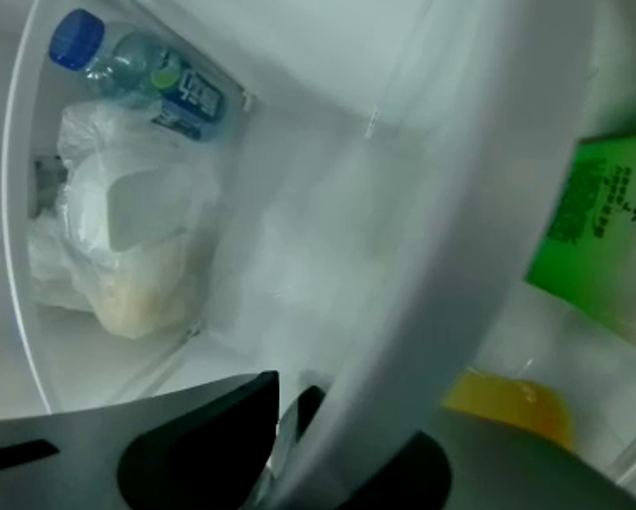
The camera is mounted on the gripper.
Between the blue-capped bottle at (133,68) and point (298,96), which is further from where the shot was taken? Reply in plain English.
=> Of the pair point (298,96) and the blue-capped bottle at (133,68), the one farther out is point (298,96).
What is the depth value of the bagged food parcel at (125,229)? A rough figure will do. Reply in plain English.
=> The bagged food parcel at (125,229) has a depth from the camera of 181 millimetres.
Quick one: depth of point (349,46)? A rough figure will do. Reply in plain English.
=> Point (349,46) sits 148 millimetres from the camera.
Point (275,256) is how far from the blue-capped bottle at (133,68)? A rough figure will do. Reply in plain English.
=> Taking depth into account, the blue-capped bottle at (133,68) and point (275,256) are 283 millimetres apart.
